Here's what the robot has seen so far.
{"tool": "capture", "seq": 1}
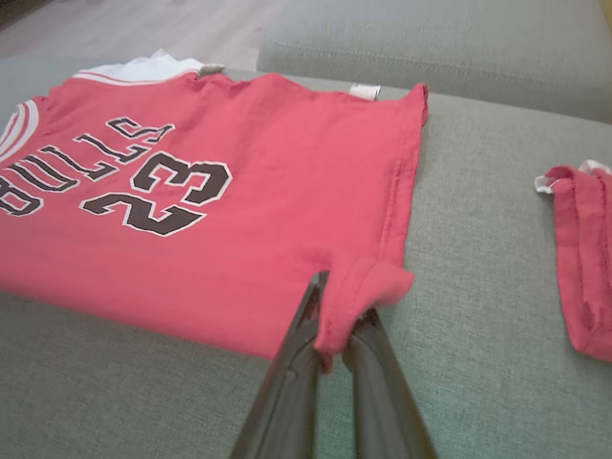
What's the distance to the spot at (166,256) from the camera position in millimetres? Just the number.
205
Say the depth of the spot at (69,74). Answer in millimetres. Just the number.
428
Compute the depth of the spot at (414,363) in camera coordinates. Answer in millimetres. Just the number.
165
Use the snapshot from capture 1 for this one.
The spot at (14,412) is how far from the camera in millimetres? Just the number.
180
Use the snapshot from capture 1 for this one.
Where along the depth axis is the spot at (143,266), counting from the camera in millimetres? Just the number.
197
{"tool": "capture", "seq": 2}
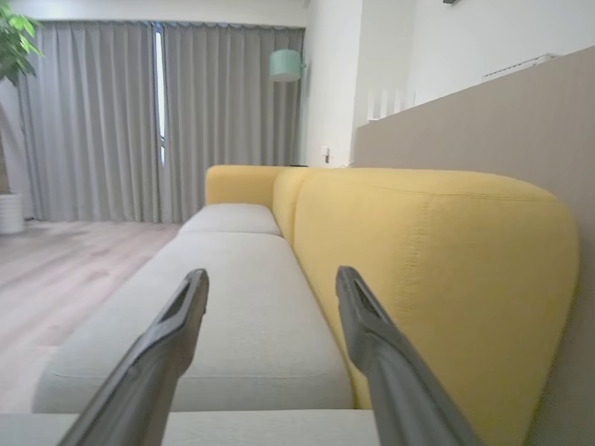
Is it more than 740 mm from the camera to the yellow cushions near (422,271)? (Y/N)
N
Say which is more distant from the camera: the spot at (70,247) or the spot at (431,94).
spot at (70,247)
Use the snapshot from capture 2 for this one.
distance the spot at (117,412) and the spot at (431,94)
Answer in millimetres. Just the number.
1685
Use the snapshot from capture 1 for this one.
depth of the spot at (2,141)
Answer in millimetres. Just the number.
307
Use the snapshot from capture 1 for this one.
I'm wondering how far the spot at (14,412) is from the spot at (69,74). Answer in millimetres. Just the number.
412
